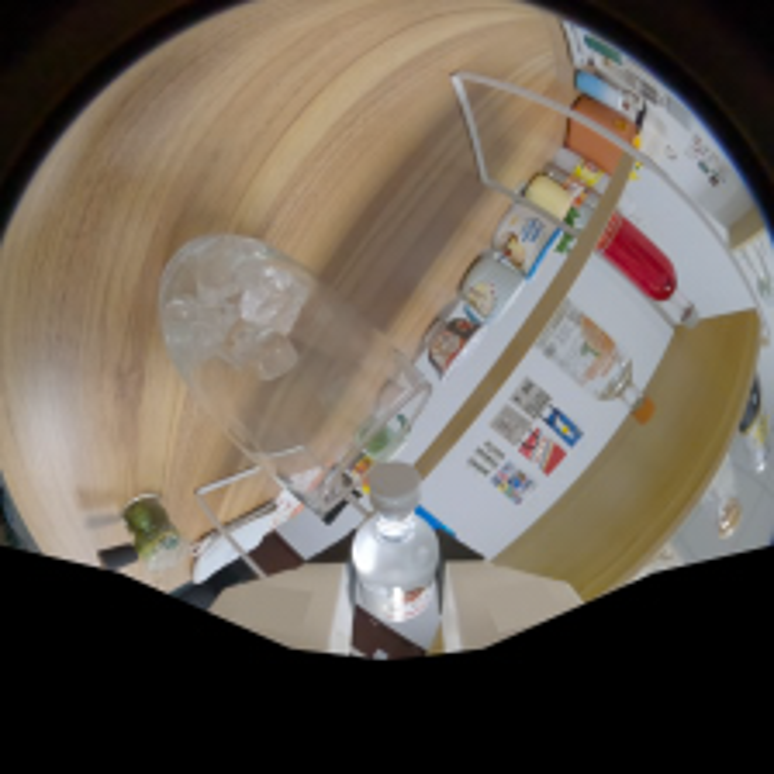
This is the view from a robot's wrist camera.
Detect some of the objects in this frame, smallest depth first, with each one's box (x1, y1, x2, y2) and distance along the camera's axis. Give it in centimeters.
1. wooden shelf: [415, 155, 632, 477], 13.7 cm
2. white labeled can: [494, 204, 560, 276], 45.3 cm
3. white labeled can: [460, 249, 525, 325], 49.5 cm

